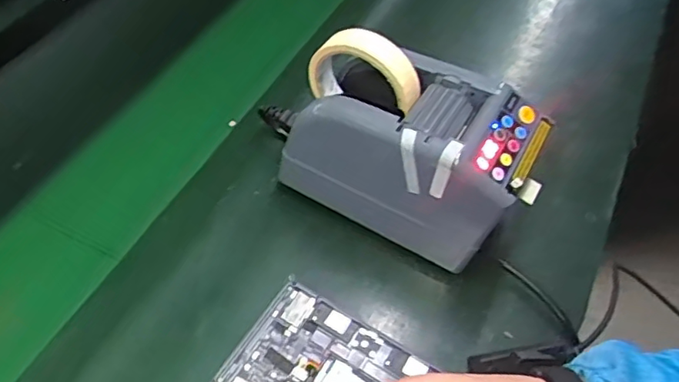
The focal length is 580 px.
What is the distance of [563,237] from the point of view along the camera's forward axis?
575 millimetres

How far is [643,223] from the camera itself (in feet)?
3.746

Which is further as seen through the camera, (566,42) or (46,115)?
(46,115)

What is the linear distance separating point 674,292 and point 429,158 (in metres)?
1.129

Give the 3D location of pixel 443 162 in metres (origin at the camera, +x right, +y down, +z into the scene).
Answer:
(0.078, -0.022, 0.438)

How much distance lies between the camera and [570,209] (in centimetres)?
58.5

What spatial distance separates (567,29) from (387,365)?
0.518 metres

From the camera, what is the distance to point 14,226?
3.899 feet

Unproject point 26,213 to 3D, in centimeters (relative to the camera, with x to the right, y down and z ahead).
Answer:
(-64.2, 4.7, 119.5)

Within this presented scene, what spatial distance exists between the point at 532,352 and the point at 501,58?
1.350 ft

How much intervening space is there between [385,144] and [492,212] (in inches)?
3.85

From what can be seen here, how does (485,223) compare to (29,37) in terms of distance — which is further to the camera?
(29,37)

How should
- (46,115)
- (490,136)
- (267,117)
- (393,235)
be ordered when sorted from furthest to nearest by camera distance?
(46,115) → (267,117) → (393,235) → (490,136)

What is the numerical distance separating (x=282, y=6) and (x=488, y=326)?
2.353 ft

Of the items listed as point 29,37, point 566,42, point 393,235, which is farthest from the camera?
point 29,37

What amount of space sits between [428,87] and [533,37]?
1.037ft

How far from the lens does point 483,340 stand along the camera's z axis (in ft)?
1.631

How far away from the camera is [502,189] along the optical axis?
436mm

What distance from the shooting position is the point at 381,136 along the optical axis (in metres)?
0.456

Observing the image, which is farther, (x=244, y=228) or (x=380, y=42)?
(x=244, y=228)

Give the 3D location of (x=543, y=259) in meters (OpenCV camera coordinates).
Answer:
(0.194, 0.066, 0.556)

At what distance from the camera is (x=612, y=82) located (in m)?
0.711

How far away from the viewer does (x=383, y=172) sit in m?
0.482
